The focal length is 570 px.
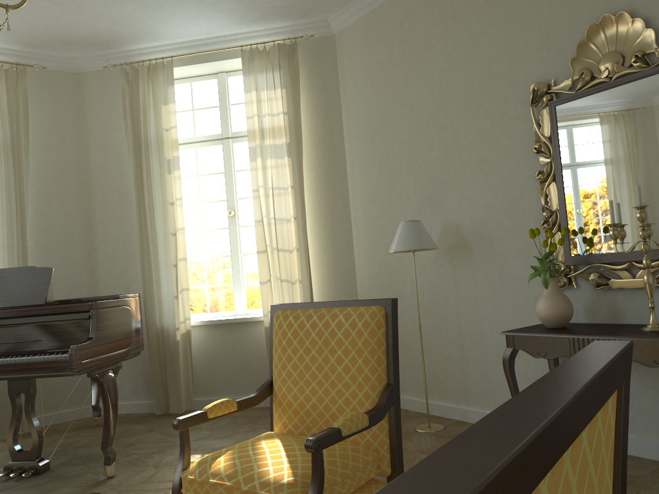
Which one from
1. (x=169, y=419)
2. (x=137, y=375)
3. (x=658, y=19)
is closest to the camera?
(x=658, y=19)

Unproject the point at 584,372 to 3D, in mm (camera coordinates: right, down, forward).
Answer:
(246, 121, 550)

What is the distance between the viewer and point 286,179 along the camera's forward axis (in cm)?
530

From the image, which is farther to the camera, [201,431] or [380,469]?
[201,431]

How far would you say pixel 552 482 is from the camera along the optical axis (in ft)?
1.47

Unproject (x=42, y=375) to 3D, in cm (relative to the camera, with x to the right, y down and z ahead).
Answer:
(-175, 79, 347)

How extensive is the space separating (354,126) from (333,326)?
10.8ft

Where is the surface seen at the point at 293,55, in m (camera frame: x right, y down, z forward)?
(-0.34, -1.80, 5.38)

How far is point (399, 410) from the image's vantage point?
7.19 ft

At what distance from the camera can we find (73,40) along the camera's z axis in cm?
538

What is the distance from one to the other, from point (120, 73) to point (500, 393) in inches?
179

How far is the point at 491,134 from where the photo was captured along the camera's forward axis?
13.3 feet

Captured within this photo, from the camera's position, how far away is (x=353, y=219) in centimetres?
536

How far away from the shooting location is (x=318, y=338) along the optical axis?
2379 mm

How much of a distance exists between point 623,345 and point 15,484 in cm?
419

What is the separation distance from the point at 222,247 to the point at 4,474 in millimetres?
2778

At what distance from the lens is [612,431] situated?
672mm

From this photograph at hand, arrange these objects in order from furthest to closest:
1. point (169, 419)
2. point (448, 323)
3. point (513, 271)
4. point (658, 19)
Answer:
point (169, 419)
point (448, 323)
point (513, 271)
point (658, 19)

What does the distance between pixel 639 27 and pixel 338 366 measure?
101 inches

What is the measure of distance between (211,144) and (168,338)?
2.03 m

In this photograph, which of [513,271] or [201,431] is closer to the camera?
[513,271]

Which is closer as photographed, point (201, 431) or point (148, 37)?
point (201, 431)

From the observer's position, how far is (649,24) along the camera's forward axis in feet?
10.4
